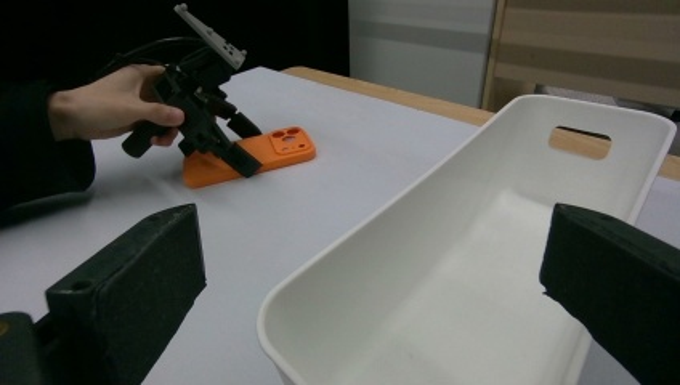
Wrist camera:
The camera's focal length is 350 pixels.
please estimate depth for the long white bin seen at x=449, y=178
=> 220 millimetres
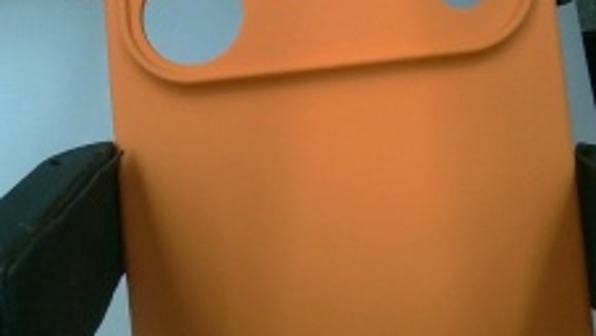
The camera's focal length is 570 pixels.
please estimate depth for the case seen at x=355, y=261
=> 84 millimetres
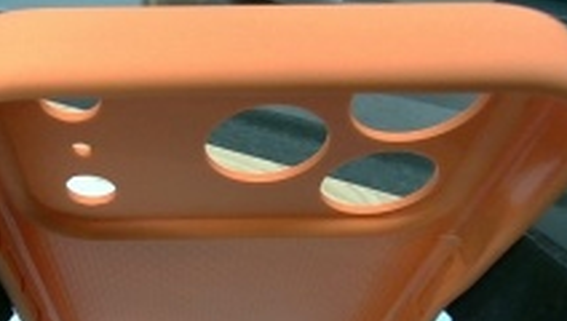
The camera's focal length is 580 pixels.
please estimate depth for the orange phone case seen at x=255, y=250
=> 87 millimetres
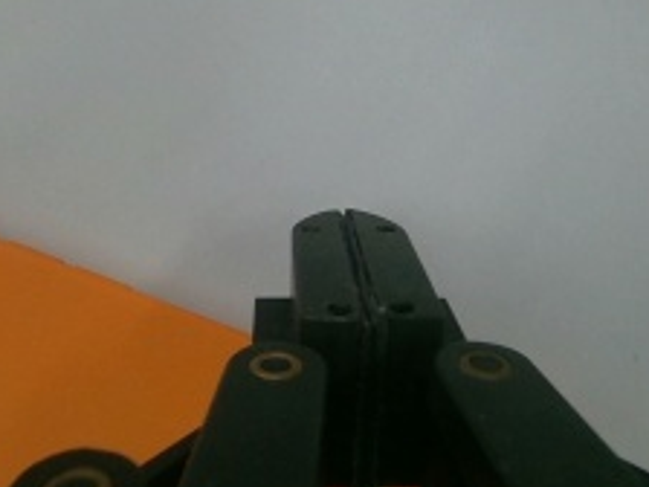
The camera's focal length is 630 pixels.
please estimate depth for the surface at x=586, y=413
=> 114 millimetres
